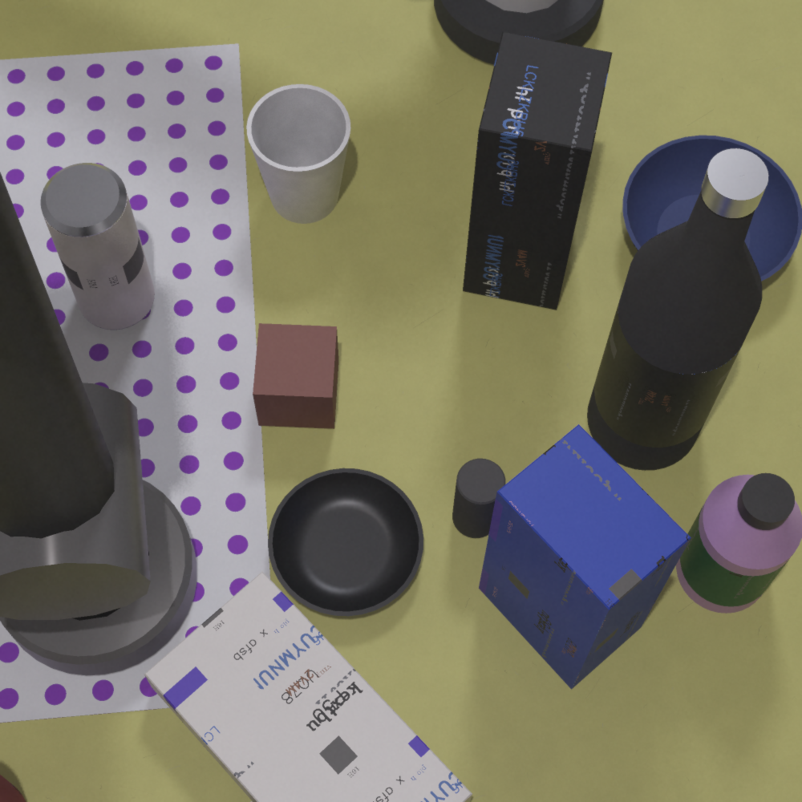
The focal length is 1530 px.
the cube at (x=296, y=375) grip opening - 0.05 metres
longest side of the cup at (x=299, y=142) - 0.10 metres
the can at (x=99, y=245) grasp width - 0.05 metres
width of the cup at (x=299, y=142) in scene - 0.07 metres
